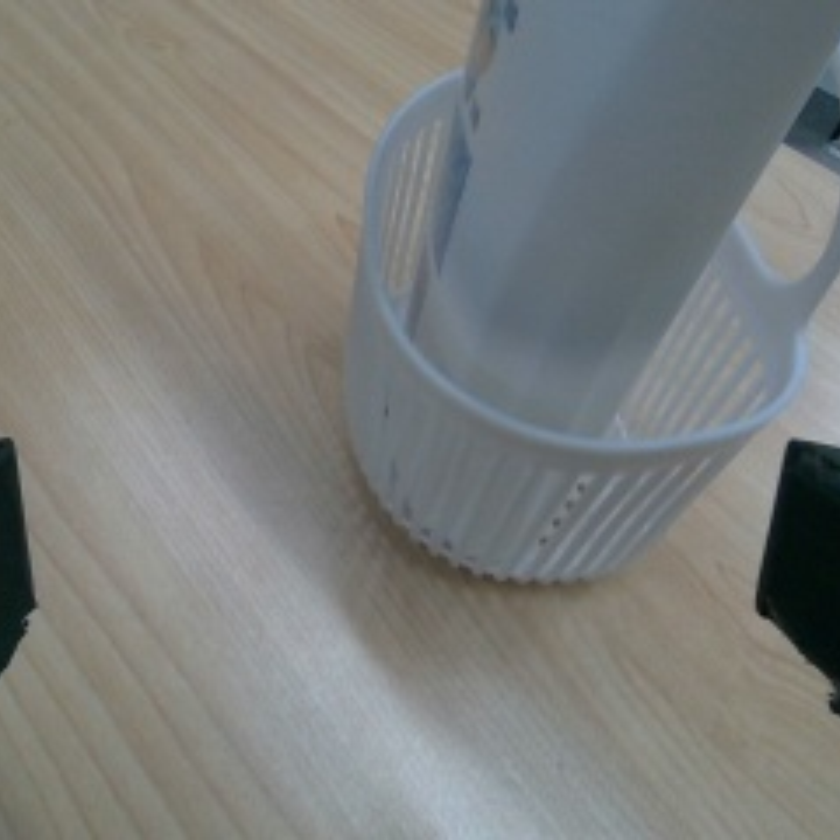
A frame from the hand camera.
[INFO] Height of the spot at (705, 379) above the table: 6.3 centimetres
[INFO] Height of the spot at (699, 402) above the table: 5.7 centimetres
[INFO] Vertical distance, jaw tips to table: 12.0 centimetres
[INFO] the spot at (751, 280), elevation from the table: 9.2 centimetres
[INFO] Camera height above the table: 21.6 centimetres
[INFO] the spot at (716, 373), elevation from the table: 6.7 centimetres
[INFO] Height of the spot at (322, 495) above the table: 0.0 centimetres
